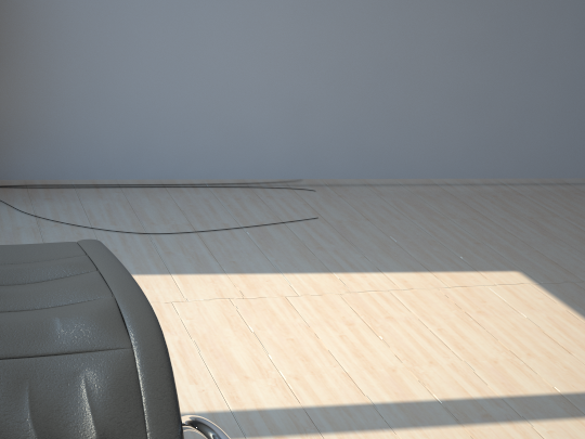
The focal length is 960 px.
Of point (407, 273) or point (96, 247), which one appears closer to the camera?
point (96, 247)

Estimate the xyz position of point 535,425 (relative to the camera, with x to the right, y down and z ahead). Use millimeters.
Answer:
(847, 716, 3281)

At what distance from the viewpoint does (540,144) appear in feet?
20.6

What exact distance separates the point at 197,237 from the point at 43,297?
2.51m

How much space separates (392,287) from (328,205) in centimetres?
119

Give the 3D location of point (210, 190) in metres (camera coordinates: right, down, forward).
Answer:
(-0.47, -0.16, 5.54)

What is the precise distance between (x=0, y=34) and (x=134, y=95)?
745mm

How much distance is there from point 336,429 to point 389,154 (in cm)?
304

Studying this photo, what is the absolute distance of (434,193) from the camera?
5925mm

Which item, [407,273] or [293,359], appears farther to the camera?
[407,273]

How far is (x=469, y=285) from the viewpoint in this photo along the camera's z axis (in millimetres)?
4495

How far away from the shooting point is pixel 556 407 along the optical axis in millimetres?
3423

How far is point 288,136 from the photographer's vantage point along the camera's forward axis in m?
5.67

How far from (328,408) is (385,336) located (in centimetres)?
67

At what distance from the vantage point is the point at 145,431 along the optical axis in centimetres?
198

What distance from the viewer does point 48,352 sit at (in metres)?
2.07

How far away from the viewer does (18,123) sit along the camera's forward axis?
5.15m

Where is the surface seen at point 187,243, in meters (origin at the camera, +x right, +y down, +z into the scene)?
(-0.51, 0.12, 4.68)

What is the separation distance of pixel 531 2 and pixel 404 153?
1.18 metres

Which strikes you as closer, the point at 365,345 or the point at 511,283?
the point at 365,345

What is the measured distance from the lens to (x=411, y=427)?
3190 mm

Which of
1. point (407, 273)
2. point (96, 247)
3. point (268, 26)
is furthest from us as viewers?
point (268, 26)

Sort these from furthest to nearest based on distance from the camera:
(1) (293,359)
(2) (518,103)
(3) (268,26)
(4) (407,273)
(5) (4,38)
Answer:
(2) (518,103)
(3) (268,26)
(5) (4,38)
(4) (407,273)
(1) (293,359)
